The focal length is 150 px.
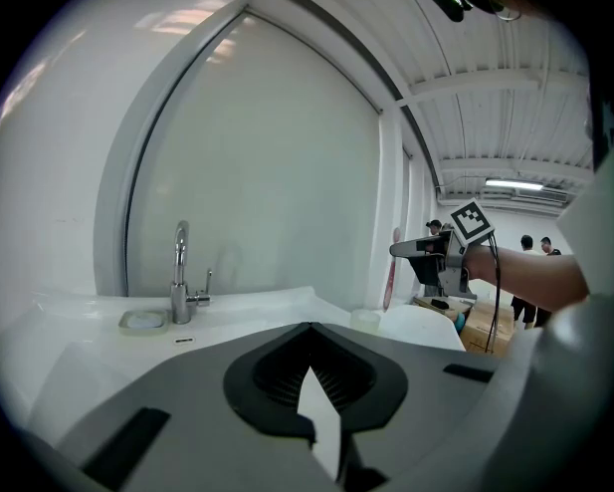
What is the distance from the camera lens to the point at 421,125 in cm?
131.4

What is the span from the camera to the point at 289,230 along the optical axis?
2.348 ft

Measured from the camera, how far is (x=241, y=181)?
0.550 metres

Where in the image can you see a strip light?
[513, 183]

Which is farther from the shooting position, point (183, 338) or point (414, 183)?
point (414, 183)

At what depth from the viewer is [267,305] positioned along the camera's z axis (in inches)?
19.93

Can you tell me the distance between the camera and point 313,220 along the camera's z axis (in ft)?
2.643

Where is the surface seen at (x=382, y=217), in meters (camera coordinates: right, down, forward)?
(0.650, -0.245, 1.198)

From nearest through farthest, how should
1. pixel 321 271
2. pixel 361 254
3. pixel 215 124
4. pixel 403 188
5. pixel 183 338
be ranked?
pixel 183 338 < pixel 215 124 < pixel 321 271 < pixel 361 254 < pixel 403 188

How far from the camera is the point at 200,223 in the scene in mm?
475

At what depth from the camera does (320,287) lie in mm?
890

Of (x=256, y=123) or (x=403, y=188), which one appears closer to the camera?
(x=256, y=123)

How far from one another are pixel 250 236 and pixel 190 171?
33.8 cm

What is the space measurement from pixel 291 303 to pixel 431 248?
0.499 m

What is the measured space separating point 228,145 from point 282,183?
28.3cm

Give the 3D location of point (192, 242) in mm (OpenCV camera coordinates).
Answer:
(-410, -13, 463)

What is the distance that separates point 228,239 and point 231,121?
499mm

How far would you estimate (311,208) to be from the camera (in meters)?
0.789
